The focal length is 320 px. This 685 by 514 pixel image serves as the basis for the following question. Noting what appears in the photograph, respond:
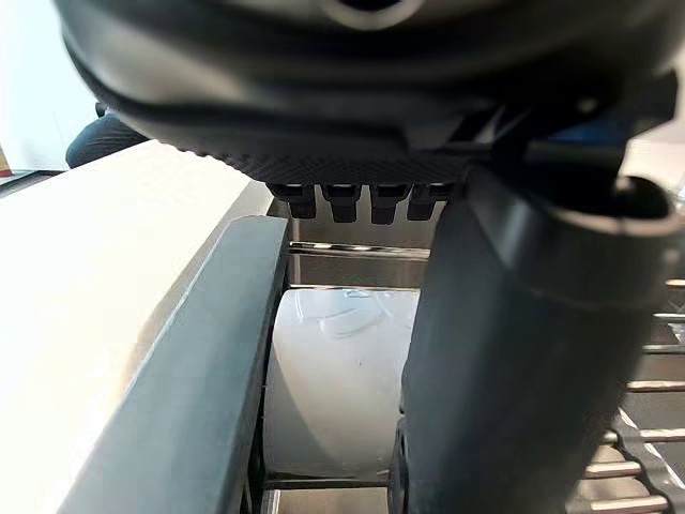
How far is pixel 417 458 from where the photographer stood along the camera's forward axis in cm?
7.4

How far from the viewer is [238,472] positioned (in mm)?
70

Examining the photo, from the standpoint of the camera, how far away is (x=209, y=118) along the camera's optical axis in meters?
0.05

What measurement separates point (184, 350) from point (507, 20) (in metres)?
0.10

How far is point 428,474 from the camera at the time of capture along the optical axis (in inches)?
2.80

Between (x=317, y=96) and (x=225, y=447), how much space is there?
73 millimetres

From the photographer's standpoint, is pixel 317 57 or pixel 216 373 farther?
pixel 216 373

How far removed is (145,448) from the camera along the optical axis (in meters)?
0.07

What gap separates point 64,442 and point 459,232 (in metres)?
0.13

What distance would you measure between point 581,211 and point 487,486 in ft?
0.17

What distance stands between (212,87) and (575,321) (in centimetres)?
6.0

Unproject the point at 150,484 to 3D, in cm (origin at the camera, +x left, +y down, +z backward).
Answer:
(4.4, 4.5, -6.7)

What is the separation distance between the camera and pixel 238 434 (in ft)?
0.25

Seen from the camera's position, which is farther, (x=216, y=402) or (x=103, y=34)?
(x=216, y=402)

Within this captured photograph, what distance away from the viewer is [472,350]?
0.173ft

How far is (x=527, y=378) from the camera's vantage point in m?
0.05

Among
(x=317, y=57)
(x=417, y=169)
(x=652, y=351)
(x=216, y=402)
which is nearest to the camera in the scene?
(x=317, y=57)

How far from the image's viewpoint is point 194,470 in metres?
0.07

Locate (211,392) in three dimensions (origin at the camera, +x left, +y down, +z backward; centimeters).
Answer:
(3.9, 3.2, -8.5)

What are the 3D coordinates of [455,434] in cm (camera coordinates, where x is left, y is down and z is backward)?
(-1.8, 3.1, -6.1)

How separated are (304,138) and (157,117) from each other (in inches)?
0.92

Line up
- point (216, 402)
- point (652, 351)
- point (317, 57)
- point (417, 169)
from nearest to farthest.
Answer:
point (317, 57) < point (417, 169) < point (216, 402) < point (652, 351)

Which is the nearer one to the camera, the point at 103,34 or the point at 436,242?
the point at 103,34
